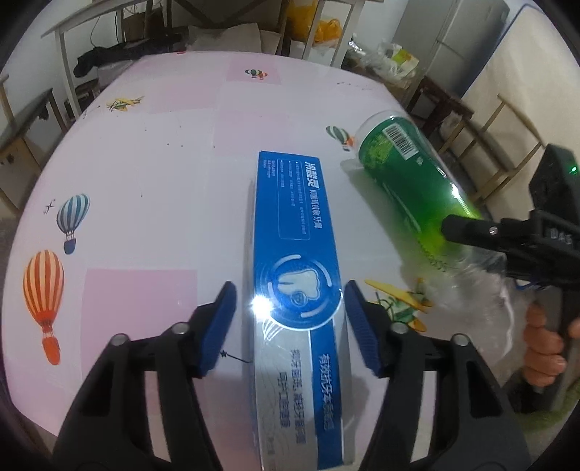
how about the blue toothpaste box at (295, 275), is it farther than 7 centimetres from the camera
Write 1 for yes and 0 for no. 1
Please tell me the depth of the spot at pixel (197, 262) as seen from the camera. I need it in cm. It's about 14 centimetres away.
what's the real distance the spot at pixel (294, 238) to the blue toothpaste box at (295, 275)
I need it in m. Just about 0.02 metres.
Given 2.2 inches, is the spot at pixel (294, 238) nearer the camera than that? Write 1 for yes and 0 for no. 0
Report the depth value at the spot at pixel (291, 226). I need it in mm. 125 millimetres, roughly.
